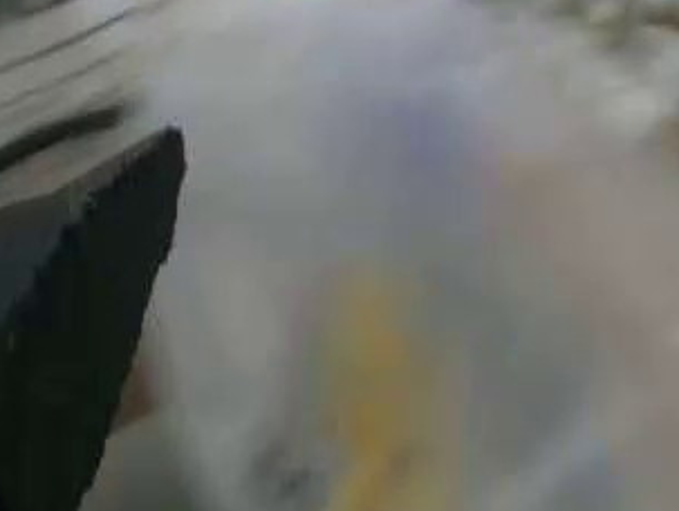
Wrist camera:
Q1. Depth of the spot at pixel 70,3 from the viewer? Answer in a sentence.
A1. Seen from the camera, the spot at pixel 70,3 lies at a depth of 39.3 centimeters.

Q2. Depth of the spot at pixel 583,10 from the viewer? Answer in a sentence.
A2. Seen from the camera, the spot at pixel 583,10 lies at a depth of 87.1 centimeters.

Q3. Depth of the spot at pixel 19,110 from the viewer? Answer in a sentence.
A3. Seen from the camera, the spot at pixel 19,110 lies at a depth of 40.6 centimeters.

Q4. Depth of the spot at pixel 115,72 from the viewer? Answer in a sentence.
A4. Seen from the camera, the spot at pixel 115,72 lies at a depth of 42.7 centimeters.

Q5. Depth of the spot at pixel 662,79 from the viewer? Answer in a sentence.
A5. Seen from the camera, the spot at pixel 662,79 lies at a depth of 84.7 centimeters.

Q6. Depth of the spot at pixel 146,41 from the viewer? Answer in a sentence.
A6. Seen from the camera, the spot at pixel 146,41 lies at a depth of 43.0 centimeters.

